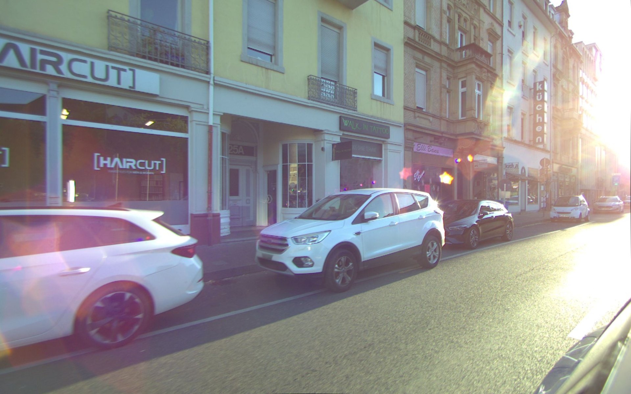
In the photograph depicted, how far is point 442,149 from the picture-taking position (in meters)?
16.8

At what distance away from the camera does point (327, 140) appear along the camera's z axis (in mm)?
11794

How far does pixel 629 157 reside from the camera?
204 feet

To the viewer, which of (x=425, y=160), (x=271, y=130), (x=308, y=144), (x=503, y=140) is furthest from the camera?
(x=503, y=140)

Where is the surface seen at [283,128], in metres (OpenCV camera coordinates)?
(-1.05, -2.33, 12.16)

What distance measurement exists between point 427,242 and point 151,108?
23.9ft

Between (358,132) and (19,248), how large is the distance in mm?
11161

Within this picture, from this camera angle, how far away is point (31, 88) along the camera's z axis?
675 cm

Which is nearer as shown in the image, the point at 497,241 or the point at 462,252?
the point at 462,252

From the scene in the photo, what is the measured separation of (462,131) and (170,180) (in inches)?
603

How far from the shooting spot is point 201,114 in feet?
28.9

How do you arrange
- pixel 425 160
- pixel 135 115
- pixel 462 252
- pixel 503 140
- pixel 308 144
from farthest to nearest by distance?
1. pixel 503 140
2. pixel 425 160
3. pixel 308 144
4. pixel 135 115
5. pixel 462 252

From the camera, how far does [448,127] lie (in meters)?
17.3

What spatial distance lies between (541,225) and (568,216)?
474 centimetres

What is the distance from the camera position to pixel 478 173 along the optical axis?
23.2m

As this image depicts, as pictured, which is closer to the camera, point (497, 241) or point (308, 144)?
point (497, 241)

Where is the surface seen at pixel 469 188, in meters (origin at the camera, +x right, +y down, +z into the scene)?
(9.19, -0.27, 18.99)

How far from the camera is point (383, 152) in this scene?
1411cm

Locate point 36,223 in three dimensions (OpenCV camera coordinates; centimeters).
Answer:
(-276, 30, 328)

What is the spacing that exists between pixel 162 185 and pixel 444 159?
13.5 meters

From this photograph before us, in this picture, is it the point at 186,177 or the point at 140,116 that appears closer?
the point at 186,177

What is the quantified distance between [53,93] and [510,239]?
1333cm

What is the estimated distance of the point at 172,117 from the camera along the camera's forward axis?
1006 centimetres
